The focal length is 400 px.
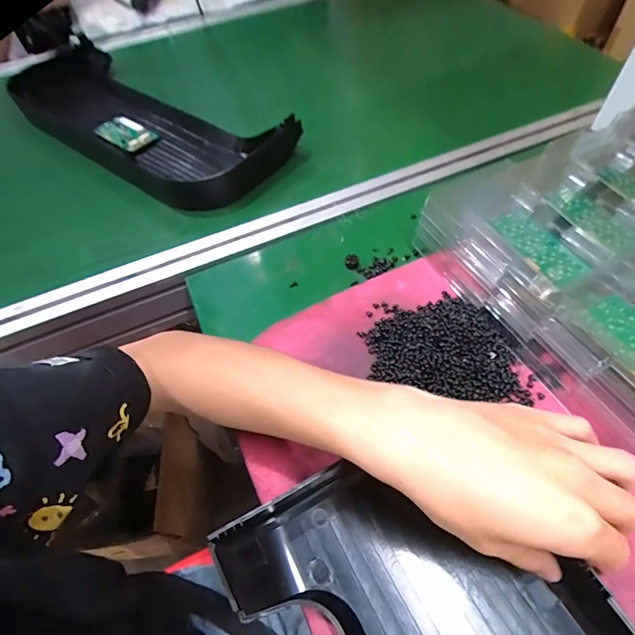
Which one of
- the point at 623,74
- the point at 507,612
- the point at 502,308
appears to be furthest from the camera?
the point at 623,74

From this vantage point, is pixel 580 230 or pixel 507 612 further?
pixel 580 230

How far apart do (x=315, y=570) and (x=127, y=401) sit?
17.1 cm

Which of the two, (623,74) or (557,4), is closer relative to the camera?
(623,74)

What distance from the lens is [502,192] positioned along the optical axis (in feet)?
1.294

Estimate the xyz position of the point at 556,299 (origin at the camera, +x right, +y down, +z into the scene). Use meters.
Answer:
(0.189, -0.014, 0.316)

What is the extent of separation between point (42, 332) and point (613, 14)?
1172mm

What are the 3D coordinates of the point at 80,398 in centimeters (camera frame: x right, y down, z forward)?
(-15.1, 5.2, 25.2)

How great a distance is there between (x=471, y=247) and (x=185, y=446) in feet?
2.838

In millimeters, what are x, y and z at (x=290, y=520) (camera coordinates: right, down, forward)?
(-19, 143, 278)

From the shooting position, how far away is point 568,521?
0.576ft

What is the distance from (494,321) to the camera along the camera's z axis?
36.0 cm

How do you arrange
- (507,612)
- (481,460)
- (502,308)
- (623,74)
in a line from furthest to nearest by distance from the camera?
1. (623,74)
2. (502,308)
3. (507,612)
4. (481,460)

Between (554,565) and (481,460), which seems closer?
(481,460)

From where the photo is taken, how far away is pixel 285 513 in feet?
0.916

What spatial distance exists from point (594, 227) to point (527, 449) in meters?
0.274

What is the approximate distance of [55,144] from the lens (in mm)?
624

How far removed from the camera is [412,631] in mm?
240

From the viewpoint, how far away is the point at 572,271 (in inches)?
13.40

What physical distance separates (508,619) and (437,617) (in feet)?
0.141

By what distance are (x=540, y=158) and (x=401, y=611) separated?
16.73 inches

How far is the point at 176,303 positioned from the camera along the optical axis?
47.4 centimetres

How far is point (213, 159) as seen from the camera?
57.1 centimetres
